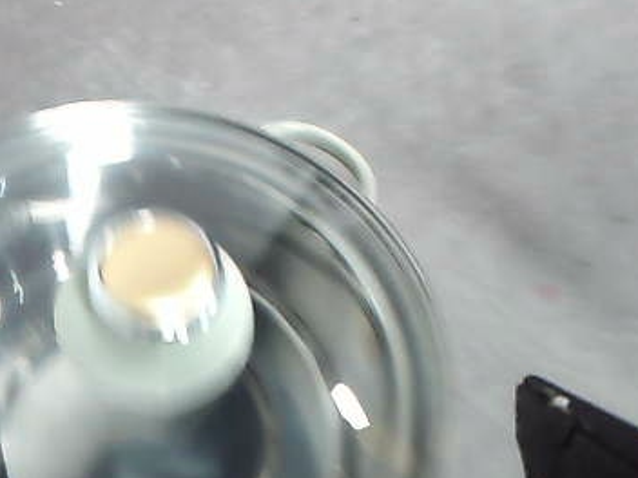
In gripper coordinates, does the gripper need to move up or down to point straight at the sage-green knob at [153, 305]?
down
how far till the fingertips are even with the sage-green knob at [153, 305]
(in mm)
131 millimeters
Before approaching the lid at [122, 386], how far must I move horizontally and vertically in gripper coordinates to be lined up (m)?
left 0.041 meters; down 0.073 meters
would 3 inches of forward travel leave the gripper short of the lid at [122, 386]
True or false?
true
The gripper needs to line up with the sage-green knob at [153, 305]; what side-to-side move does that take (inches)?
left 1.1 inches
